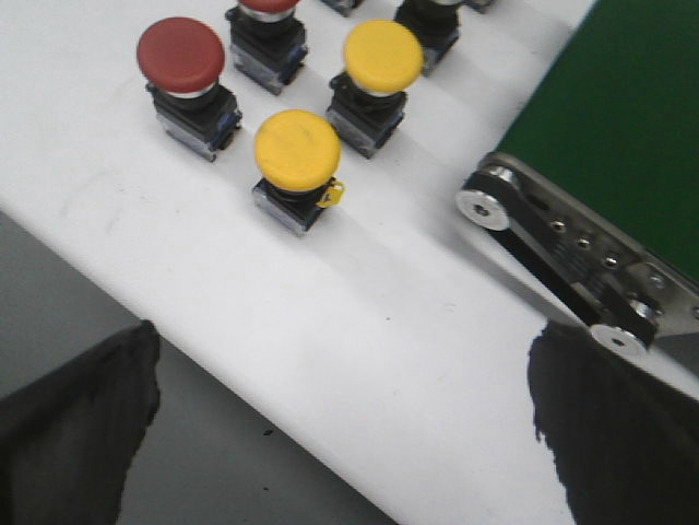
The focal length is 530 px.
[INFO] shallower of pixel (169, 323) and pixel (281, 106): Pixel (169, 323)
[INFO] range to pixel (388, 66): 24.8 cm
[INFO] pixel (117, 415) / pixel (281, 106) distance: 25.3 cm
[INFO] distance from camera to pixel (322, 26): 33.6 cm
